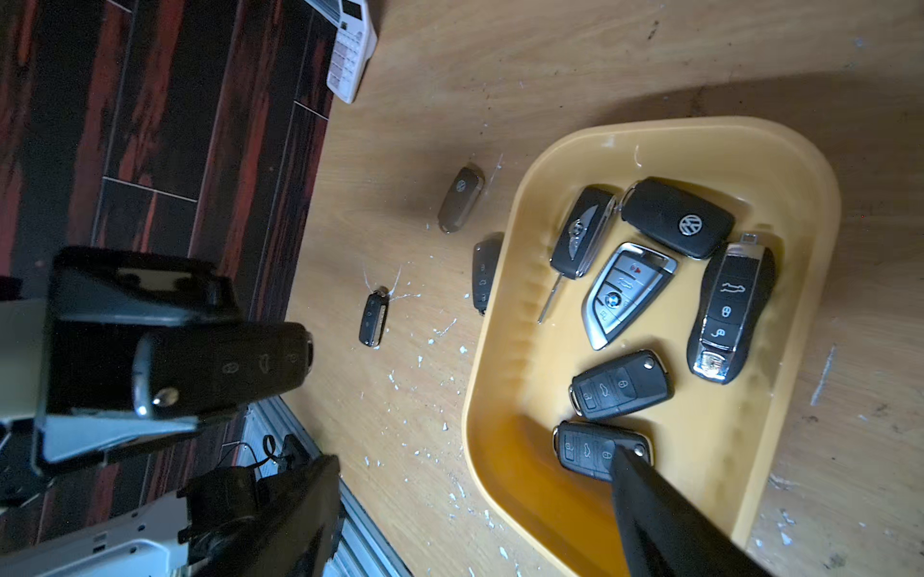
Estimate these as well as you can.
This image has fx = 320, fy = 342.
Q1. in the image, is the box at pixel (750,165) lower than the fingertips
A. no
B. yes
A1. A. no

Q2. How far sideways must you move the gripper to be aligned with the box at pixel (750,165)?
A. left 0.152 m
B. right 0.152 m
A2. B. right 0.152 m

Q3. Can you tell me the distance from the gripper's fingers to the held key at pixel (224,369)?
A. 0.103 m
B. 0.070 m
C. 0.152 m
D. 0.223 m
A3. A. 0.103 m

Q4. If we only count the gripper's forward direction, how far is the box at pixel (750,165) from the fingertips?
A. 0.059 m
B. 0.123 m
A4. B. 0.123 m

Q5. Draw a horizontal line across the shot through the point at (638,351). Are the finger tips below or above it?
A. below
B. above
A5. A. below

